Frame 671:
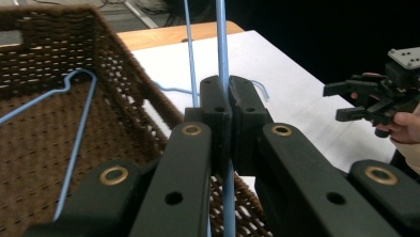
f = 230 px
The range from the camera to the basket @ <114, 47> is 30.0 cm.
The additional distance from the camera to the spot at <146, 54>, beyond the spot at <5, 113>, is 18.5 cm.
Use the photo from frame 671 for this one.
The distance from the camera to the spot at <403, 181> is 5.9 cm.
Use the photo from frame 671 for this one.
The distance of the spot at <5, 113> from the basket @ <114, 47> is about 16.4 cm.
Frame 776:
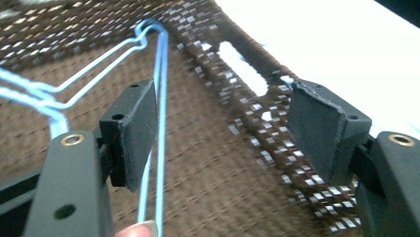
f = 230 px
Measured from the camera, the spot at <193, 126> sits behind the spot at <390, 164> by 21.8 cm.
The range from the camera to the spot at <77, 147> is 7.0 cm.
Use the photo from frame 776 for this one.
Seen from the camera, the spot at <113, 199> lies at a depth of 22.1 cm.
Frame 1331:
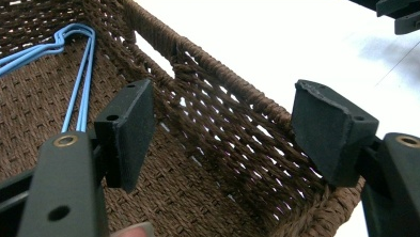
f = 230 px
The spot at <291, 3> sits 49.3 cm from the camera.
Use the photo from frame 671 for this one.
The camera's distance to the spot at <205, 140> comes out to 7.5 cm.
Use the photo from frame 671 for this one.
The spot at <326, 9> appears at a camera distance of 114.4 cm.
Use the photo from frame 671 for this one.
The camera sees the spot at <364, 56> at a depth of 107.1 cm.
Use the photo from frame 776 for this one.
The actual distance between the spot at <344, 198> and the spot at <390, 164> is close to 15.9 cm.
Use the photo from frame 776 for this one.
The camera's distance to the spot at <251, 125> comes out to 26.2 cm.
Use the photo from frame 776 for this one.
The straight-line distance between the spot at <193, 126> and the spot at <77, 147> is 21.2 cm.
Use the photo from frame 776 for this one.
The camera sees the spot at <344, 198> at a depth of 19.6 cm.
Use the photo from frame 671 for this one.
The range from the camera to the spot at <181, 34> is 62.0 cm.
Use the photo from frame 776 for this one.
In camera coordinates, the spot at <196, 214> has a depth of 22.6 cm.
